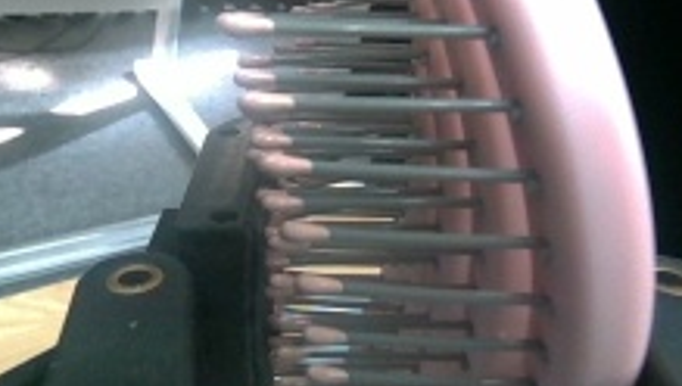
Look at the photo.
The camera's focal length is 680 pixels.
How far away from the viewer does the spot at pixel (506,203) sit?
2.6 inches
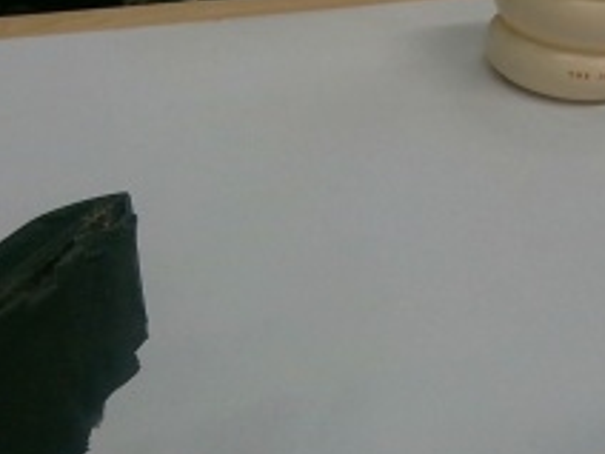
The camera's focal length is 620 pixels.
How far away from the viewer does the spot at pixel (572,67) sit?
13.1 inches
